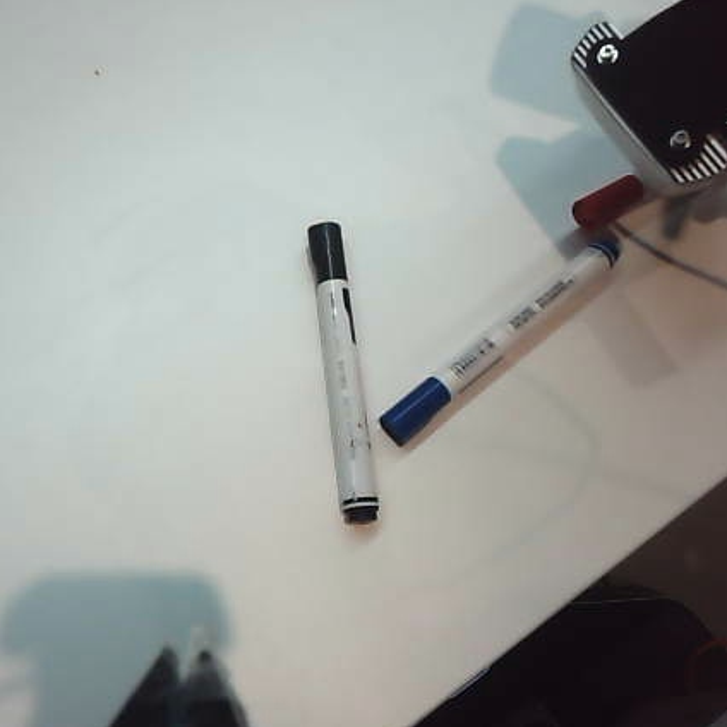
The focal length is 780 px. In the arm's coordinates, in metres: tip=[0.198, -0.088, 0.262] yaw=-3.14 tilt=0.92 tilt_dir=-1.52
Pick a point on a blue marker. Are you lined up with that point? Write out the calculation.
Blue marker: pixel (434, 393)
Where the gripper would land, going straight down: (264, 702)
Gap right in the picture ≈ 0.074 m
Gap up in the picture ≈ 0.128 m
Picture right, in the arm's axes = (cos(yaw), sin(yaw)) = (cos(-3.14), sin(-3.14)) = (-1.000, -0.002)
Picture up, in the arm's axes = (-sin(yaw), cos(yaw)) = (0.002, -1.000)
Move = gap right * picture right + gap up * picture up = 0.074 * (-1.000, -0.002) + 0.128 * (0.002, -1.000) = (-0.074, -0.128) m
New position = tip + move = (0.198, -0.088) + (-0.074, -0.128) = (0.124, -0.216) m
Length of the move = sqrt((-0.074)^2 + (-0.128)^2) = 0.148 m
Lined up (within 0.02 m)? 0.148 >= 0.02, so no
